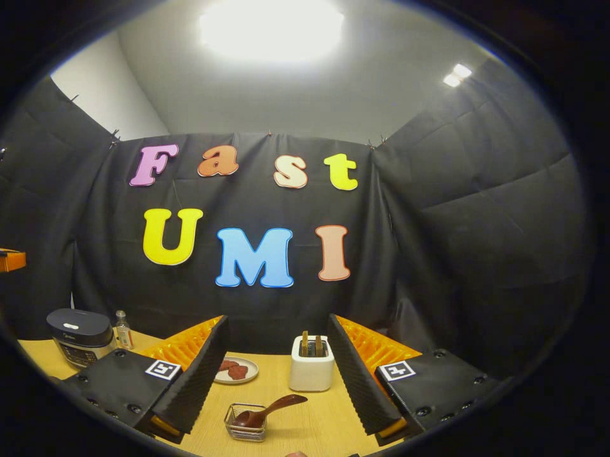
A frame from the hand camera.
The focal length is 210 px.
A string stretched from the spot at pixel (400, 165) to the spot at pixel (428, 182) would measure 26.3 centimetres.
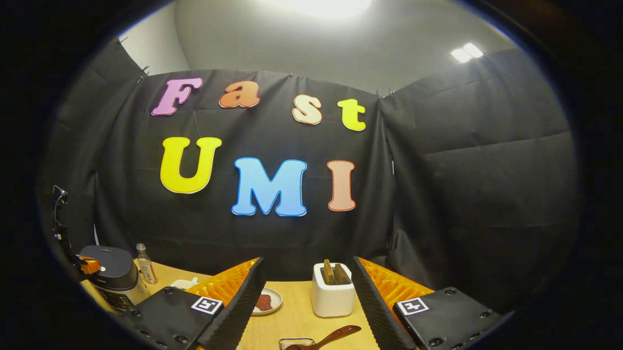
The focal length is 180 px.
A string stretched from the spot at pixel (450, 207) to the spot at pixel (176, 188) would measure 126.5 centimetres.
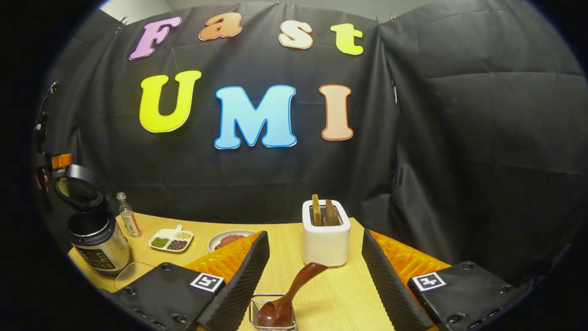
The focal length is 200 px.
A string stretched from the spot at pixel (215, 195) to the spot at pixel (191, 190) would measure 11.4 centimetres.
